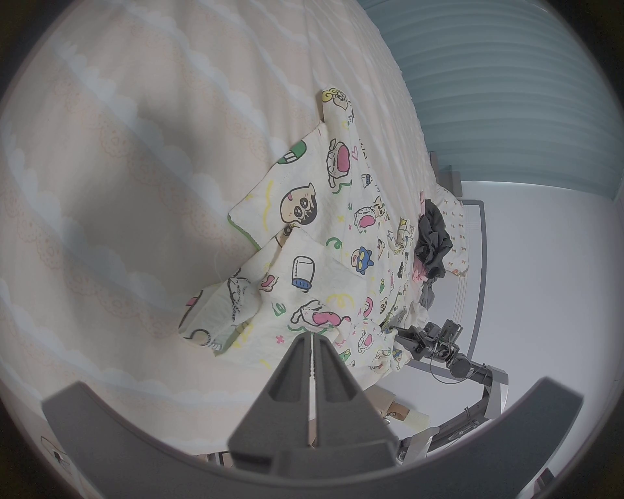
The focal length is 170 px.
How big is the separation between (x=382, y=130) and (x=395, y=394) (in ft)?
5.324

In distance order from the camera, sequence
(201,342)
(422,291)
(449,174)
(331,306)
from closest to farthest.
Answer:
(201,342), (331,306), (422,291), (449,174)

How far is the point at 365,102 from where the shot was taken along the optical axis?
0.866ft

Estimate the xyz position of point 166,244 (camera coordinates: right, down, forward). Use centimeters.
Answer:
(-9.5, -0.3, 9.0)

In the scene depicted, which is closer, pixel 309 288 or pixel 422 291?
pixel 309 288

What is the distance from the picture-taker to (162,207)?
0.085m

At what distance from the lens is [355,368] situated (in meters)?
0.323

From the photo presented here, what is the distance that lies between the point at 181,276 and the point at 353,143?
25.9cm

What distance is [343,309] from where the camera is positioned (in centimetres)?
15.5

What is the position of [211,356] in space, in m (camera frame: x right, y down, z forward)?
(-0.083, 0.089, 0.112)

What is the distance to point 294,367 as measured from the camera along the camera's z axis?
0.062m

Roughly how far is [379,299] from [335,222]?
24.9 centimetres

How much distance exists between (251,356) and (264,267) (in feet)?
0.243

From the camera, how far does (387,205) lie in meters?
0.356

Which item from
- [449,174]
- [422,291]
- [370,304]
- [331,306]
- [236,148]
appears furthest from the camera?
[449,174]

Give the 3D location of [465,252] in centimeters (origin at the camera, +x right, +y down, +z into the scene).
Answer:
(121.0, 2.0, 103.5)

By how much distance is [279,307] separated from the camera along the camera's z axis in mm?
140

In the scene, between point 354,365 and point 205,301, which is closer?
point 205,301

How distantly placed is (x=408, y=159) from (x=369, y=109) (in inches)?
12.86

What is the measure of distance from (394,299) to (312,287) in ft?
1.171

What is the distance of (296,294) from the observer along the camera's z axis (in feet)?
0.499

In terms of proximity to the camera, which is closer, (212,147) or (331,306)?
(212,147)

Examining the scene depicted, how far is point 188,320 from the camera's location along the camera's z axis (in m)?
0.082
